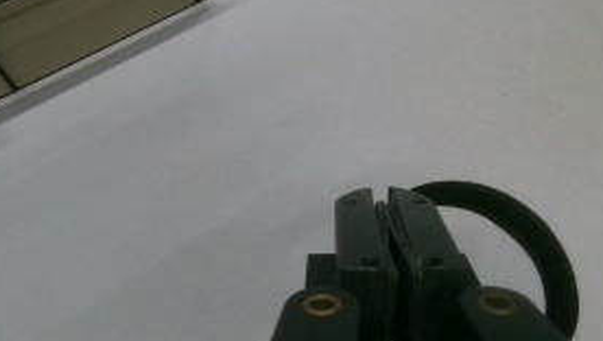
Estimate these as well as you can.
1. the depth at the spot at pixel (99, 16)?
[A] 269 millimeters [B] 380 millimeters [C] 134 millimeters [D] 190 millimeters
[D] 190 millimeters
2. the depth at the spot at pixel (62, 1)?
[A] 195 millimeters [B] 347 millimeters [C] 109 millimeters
[A] 195 millimeters
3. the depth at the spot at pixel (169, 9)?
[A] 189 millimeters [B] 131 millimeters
[A] 189 millimeters
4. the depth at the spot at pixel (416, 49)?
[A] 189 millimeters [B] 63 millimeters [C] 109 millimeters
[A] 189 millimeters
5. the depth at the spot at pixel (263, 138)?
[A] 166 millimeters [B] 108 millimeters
[A] 166 millimeters
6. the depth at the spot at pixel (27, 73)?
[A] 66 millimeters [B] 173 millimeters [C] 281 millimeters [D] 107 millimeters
[B] 173 millimeters
